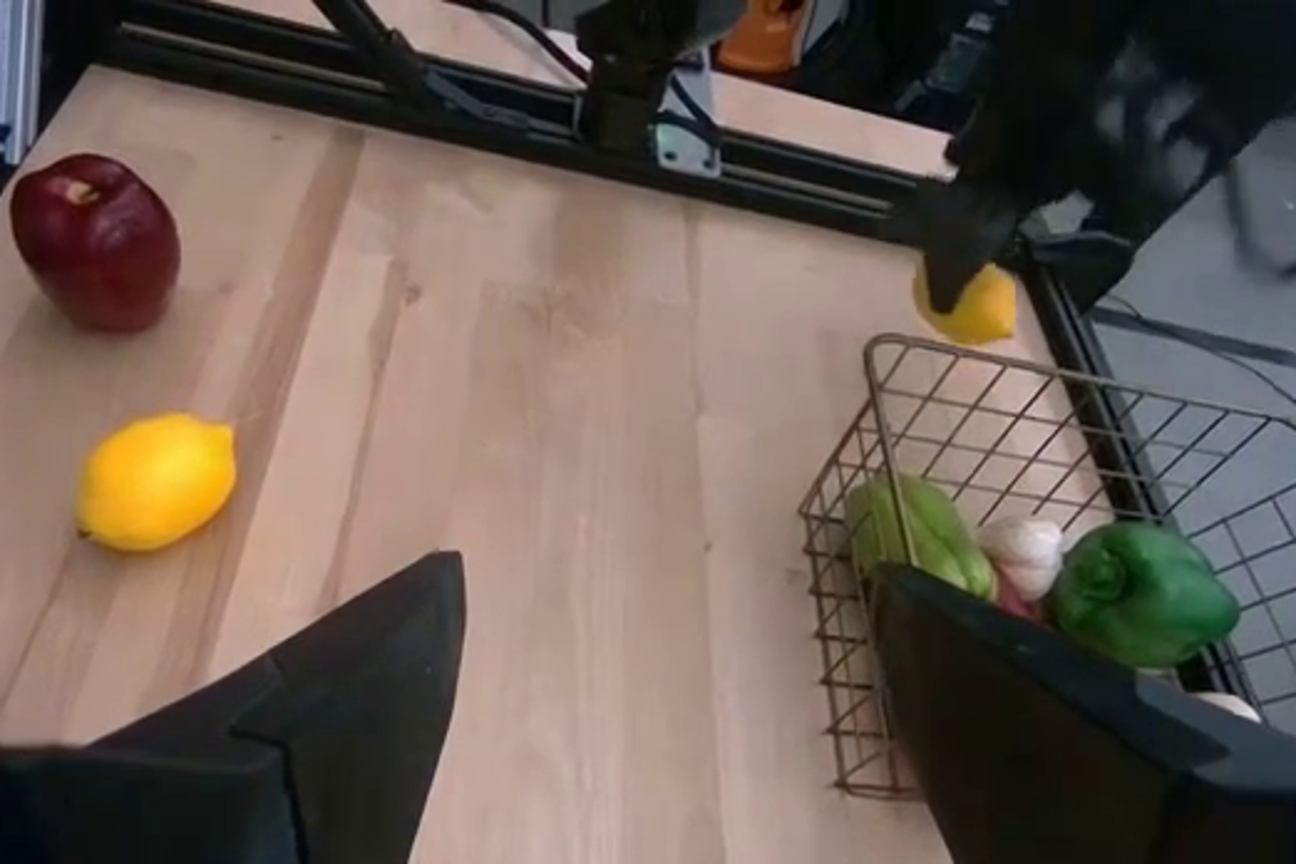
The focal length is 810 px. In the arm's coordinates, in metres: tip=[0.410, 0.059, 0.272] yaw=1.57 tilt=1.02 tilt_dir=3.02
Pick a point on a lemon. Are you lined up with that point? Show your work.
Lemon: at (160, 470)
Spot straight below the gripper: below the image
Offset right in the image ≈ -0.162 m
Offset up in the image ≈ 0.146 m
Image right, in the arm's axes = (cos(yaw), sin(yaw)) = (cos(1.57), sin(1.57)) = (0.001, 1.000)
Image up, in the arm's axes = (-sin(yaw), cos(yaw)) = (-1.000, 0.001)
Move = offset right × image right + offset up × image up = -0.162 × (0.001, 1.000) + 0.146 × (-1.000, 0.001) = (-0.146, -0.162) m
New position = tip + move = (0.410, 0.059) + (-0.146, -0.162) = (0.264, -0.103) m
Length of the move = √((-0.146)² + (-0.162)²) = 0.218 m
Lined up (within 0.02 m)? 0.218 ≥ 0.02, so no
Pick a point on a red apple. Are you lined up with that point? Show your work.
Red apple: at (93, 222)
Spot straight below the gripper: below the image
Offset right in the image ≈ -0.218 m
Offset up in the image ≈ 0.254 m
Image right, in the arm's axes = (cos(yaw), sin(yaw)) = (cos(1.57), sin(1.57)) = (0.001, 1.000)
Image up, in the arm's axes = (-sin(yaw), cos(yaw)) = (-1.000, 0.001)
Move = offset right × image right + offset up × image up = -0.218 × (0.001, 1.000) + 0.254 × (-1.000, 0.001) = (-0.254, -0.218) m
New position = tip + move = (0.410, 0.059) + (-0.254, -0.218) = (0.156, -0.159) m
Length of the move = √((-0.254)² + (-0.218)²) = 0.335 m
Lined up (within 0.02 m)? 0.335 ≥ 0.02, so no
